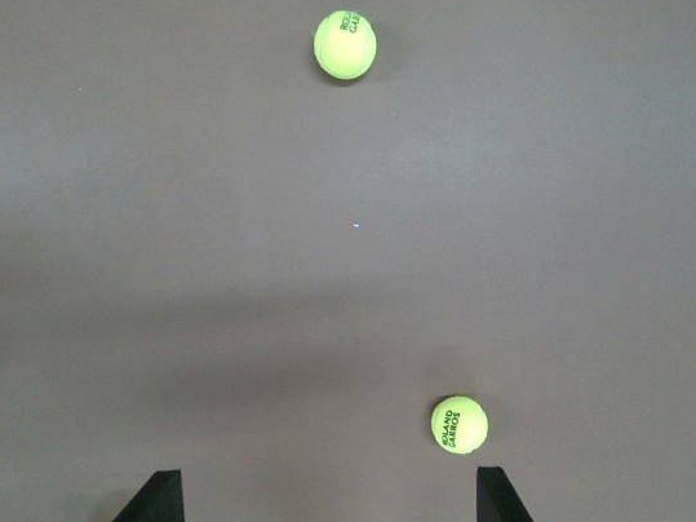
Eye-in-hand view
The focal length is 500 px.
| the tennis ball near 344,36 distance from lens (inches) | 20.6 |
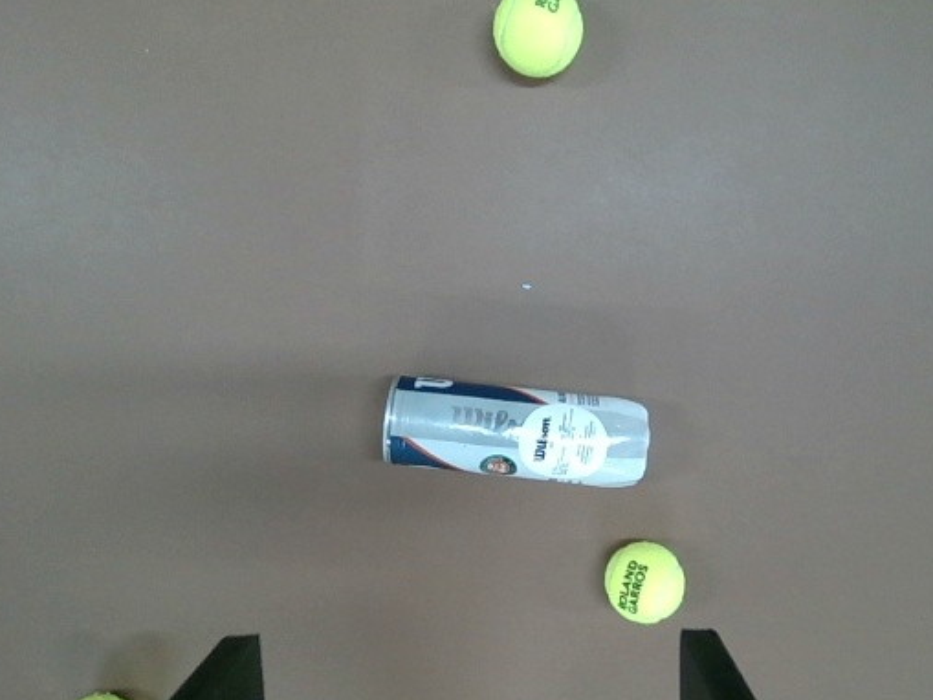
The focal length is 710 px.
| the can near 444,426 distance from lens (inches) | 21.9 |
